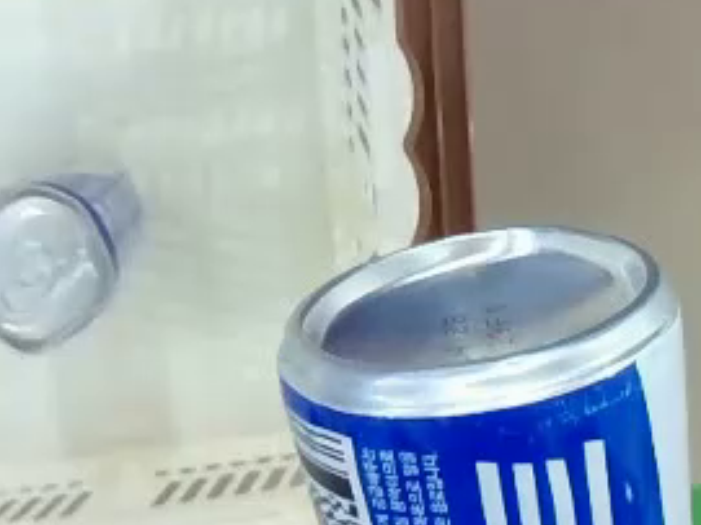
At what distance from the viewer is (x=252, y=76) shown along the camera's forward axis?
40.4cm

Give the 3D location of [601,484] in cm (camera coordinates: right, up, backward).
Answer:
(2.7, -2.5, -9.9)

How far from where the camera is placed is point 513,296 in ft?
0.370

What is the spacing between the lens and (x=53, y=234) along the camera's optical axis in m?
0.296

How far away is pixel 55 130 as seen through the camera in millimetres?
389

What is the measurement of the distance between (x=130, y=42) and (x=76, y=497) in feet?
0.644

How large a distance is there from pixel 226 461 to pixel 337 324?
0.324 meters

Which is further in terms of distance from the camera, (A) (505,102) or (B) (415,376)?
(A) (505,102)

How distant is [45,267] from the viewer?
29.6cm

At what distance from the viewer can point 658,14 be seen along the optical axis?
1.467 feet

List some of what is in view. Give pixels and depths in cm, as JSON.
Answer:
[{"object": "bluish can", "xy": [47, 257], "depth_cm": 29.6}, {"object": "blue can", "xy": [503, 487], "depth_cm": 9.8}]

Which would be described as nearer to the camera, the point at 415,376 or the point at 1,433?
the point at 415,376

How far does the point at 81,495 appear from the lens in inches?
15.42

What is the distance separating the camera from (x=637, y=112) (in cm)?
45.4

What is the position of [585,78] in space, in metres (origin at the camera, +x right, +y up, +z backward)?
(0.114, 0.091, -0.445)

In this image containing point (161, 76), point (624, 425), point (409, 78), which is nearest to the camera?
point (624, 425)

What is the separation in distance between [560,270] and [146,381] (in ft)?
1.065

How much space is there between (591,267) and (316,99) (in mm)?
308
